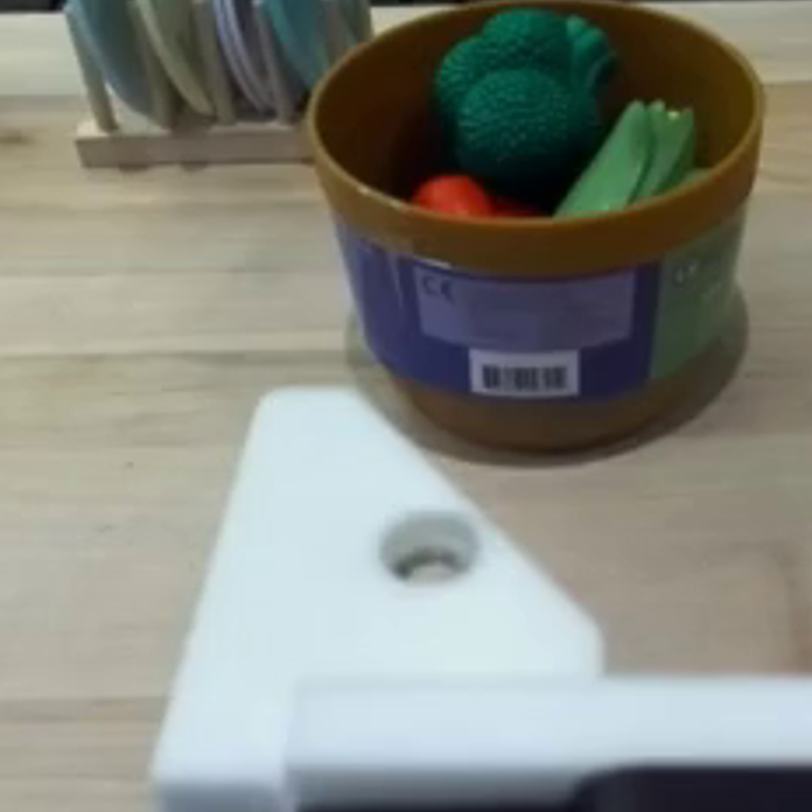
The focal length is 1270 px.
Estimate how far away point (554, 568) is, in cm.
36.7
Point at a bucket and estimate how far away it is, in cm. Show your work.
Pixel: (544, 309)
Edge pixels: (334, 225), (743, 225)
Size in the image = 743 - 334 = 409 px
True size ≈ 12.0 cm
Distance from the camera = focal length × true size / size in the image = 1270 × 12.0 / 409 = 37.3 cm
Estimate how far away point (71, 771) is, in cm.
31.7
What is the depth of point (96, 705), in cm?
33.2
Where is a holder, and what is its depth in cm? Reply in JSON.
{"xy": [201, 141], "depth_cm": 54.1}
